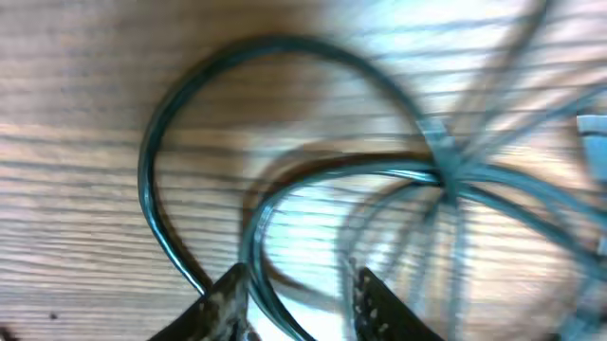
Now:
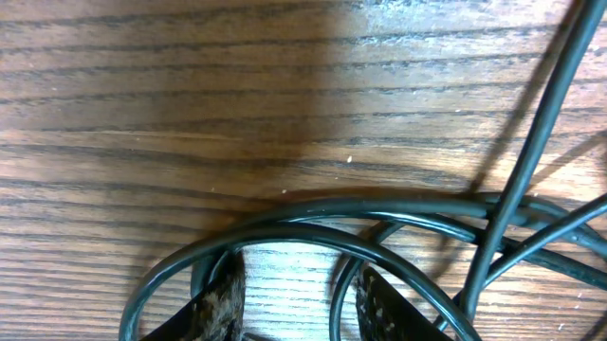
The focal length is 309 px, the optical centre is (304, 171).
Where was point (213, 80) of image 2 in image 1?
[242, 92]
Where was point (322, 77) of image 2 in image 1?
[325, 88]
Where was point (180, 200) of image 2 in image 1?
[214, 183]
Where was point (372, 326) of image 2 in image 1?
on the gripper
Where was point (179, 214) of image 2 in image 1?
[213, 194]
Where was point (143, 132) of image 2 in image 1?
[188, 130]
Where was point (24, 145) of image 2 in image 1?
[97, 141]
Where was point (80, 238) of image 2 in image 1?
[134, 213]
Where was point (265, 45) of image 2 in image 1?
[281, 66]
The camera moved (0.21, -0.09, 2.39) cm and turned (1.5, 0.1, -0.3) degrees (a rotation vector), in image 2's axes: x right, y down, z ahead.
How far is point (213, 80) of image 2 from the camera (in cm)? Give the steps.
In image 1: (242, 92)
Lens distortion: small
With the camera's turn undone = (242, 92) rotated by (-1.5, -0.1, 0.3) degrees = (242, 100)
Disparity in x = 242 − 213 = 29 px
Pixels from centre = 242 − 304 = -62 px
Depth = (focal length × move right − pixels from centre × move ahead) ÷ disparity = (309 × 0.21 − (-62) × 2.39) ÷ 29 = (64.89 − (-148.18)) ÷ 29 = 213.07 ÷ 29 = 7.3 cm
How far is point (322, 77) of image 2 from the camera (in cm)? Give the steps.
In image 1: (325, 88)
Lens distortion: small
With the camera's turn undone = (325, 88) rotated by (-1.5, -0.1, 0.3) degrees = (325, 97)
Disparity in y = 97 − 77 = 20 px
Pixels from centre = 97 − 171 = -74 px
Depth = (focal length × move down − pixels from centre × move ahead) ÷ disparity = (309 × (-0.09) − (-74) × 2.39) ÷ 20 = (-27.81 − (-176.86)) ÷ 20 = 149.05 ÷ 20 = 7.5 cm
